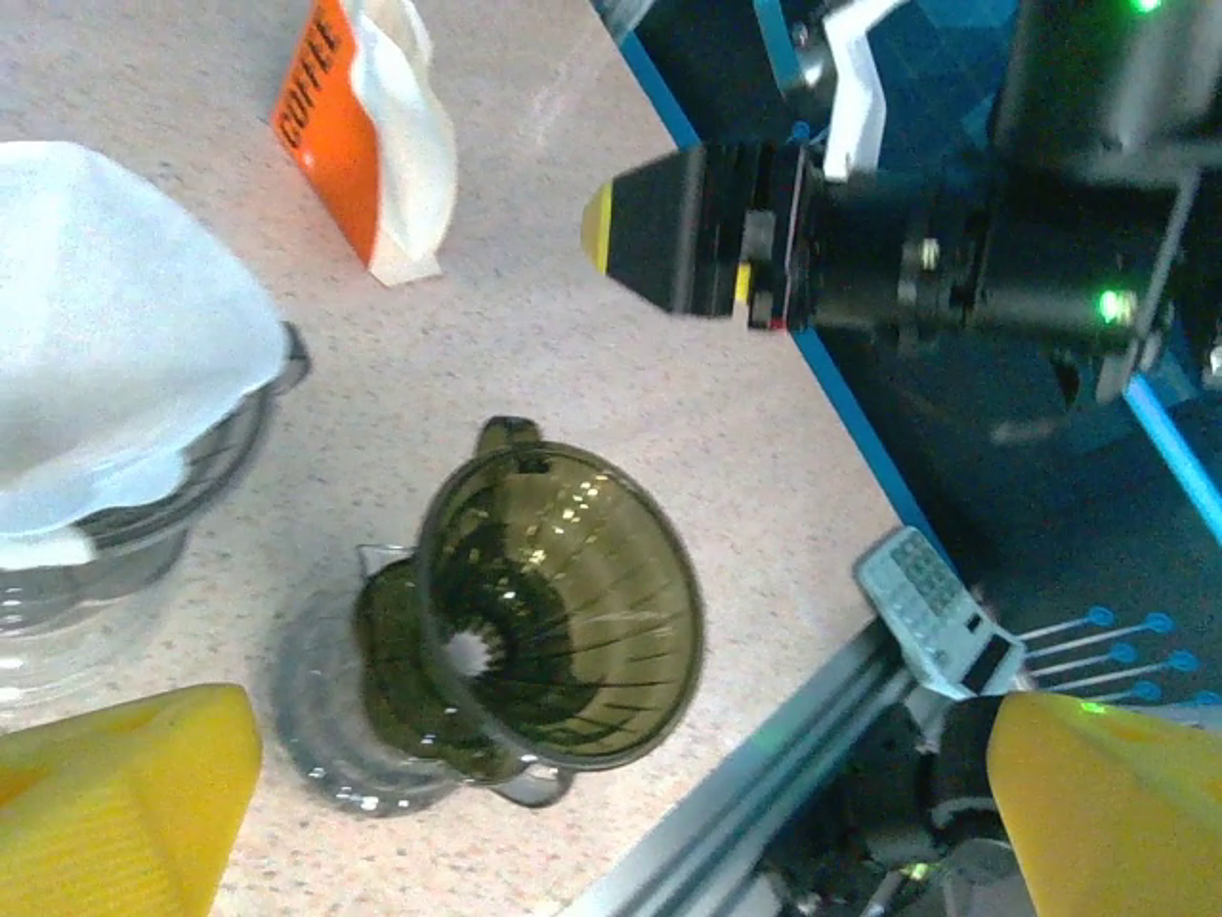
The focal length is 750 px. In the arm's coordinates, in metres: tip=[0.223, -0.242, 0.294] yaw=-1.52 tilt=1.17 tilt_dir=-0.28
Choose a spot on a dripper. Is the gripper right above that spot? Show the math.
Dripper: pixel (554, 610)
Going straight down, the gripper lands at: (182, 868)
Offset right in the picture ≈ 0.085 m
Offset up in the picture ≈ 0.087 m
Picture right, in the arm's axes = (cos(yaw), sin(yaw)) = (cos(-1.52), sin(-1.52)) = (0.051, -0.999)
Picture up, in the arm's axes = (-sin(yaw), cos(yaw)) = (0.999, 0.051)
Move = offset right × picture right + offset up × picture up = 0.085 × (0.051, -0.999) + 0.087 × (0.999, 0.051) = (0.091, -0.080) m
New position = tip + move = (0.223, -0.242) + (0.091, -0.080) = (0.314, -0.322) m
Length of the move = √(0.091² + (-0.080)²) = 0.121 m
Lined up (within 0.02 m)? 0.121 ≥ 0.02, so no
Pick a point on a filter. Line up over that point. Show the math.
Filter: pixel (105, 344)
Going straight down, the gripper lands at: (182, 868)
Offset right in the picture ≈ -0.082 m
Offset up in the picture ≈ 0.116 m
Picture right, in the arm's axes = (cos(yaw), sin(yaw)) = (cos(-1.52), sin(-1.52)) = (0.051, -0.999)
Picture up, in the arm's axes = (-sin(yaw), cos(yaw)) = (0.999, 0.051)
Move = offset right × picture right + offset up × picture up = -0.082 × (0.051, -0.999) + 0.116 × (0.999, 0.051) = (0.112, 0.088) m
New position = tip + move = (0.223, -0.242) + (0.112, 0.088) = (0.335, -0.154) m
Length of the move = √(0.112² + 0.088²) = 0.142 m
Lined up before moving (within 0.02 m)? 0.142 ≥ 0.02, so no
